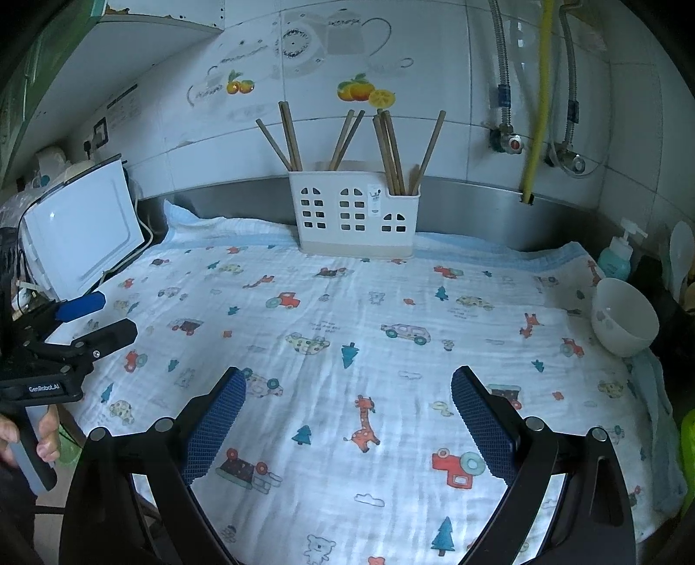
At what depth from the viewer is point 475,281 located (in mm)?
363

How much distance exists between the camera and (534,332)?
27.2 cm

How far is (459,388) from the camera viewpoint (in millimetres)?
102

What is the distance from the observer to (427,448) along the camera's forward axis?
0.609 ft

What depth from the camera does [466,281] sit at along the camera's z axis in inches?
14.33

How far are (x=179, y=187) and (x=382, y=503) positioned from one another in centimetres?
71.3

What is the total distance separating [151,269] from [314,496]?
515 mm

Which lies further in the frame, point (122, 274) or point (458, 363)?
point (122, 274)

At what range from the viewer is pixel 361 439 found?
198 millimetres

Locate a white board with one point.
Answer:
[83,230]

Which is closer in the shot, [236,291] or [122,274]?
[236,291]

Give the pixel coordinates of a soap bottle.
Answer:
(617, 257)

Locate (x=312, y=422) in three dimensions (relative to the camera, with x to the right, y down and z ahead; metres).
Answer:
(-0.029, 0.109, 0.211)

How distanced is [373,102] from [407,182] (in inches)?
6.33

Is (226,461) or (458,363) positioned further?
(458,363)

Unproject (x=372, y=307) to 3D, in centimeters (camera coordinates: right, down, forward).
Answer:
(3.2, 1.5, 32.7)

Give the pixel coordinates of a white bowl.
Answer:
(624, 315)

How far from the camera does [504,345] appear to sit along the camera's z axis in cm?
26.4

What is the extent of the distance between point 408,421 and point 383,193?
0.950ft

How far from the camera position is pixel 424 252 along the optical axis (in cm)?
43.6
